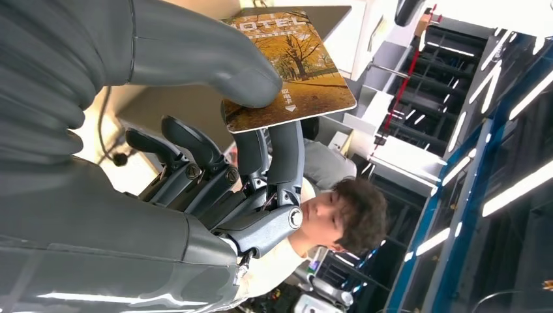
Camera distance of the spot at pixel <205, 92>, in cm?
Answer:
45.8 cm.
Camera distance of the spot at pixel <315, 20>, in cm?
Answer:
55.5 cm.
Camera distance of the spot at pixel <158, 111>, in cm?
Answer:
45.7 cm.
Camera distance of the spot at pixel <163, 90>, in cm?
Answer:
49.7 cm.
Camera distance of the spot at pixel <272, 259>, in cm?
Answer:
87.6 cm.
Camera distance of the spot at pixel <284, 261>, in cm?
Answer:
89.0 cm.
